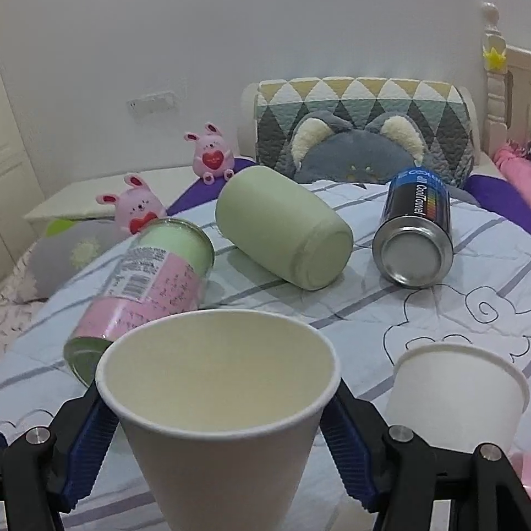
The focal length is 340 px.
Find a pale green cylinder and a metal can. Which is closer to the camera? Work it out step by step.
Pale green cylinder: at (267, 214), depth ≈ 25.4 cm
Metal can: at (414, 239), depth ≈ 20.9 cm
Compare the depths: 20.9 < 25.4
Closer: metal can
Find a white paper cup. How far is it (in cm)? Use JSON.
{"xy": [218, 398], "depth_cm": 12.5}
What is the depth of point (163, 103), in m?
1.211
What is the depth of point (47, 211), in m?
1.373
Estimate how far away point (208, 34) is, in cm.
96.3
